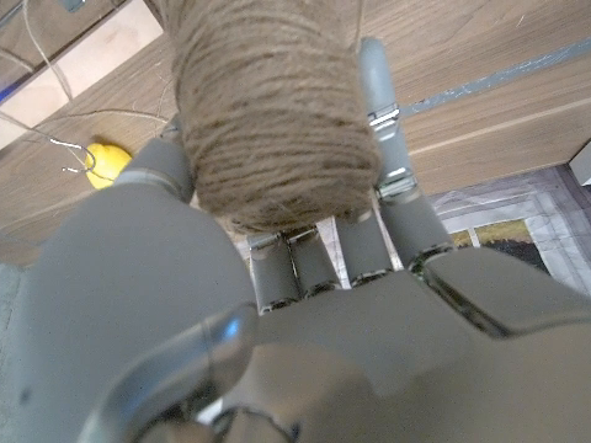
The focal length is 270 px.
the toy fruit at (108,160)/the point at (585,147) closer to camera: The toy fruit at (108,160)
the point at (533,211) camera range: 21 in
farther from viewpoint the point at (79,30) vs the point at (573,283): The point at (573,283)
the point at (86,153) distance from lens: 14 in
distance from camera to the point at (120,85): 11 in
measured depth of the point at (579,101): 15 in
